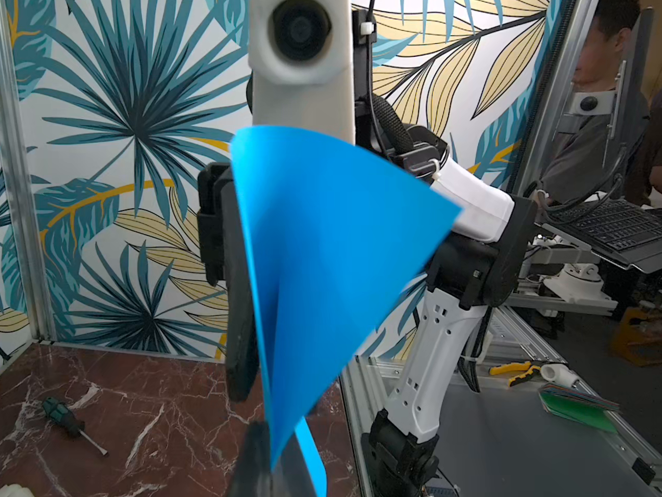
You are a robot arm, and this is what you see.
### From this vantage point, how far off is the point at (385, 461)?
Approximately 54.3 cm.

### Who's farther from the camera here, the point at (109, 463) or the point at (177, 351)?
The point at (177, 351) is the farther one.

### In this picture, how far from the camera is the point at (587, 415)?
I'd estimate 85.1 cm.

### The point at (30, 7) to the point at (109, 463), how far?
Close to 77.1 cm.

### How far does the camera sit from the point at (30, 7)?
The depth is 53.8 cm.

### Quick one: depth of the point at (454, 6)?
That's 65.0 cm.

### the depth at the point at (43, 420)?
Approximately 55.5 cm.

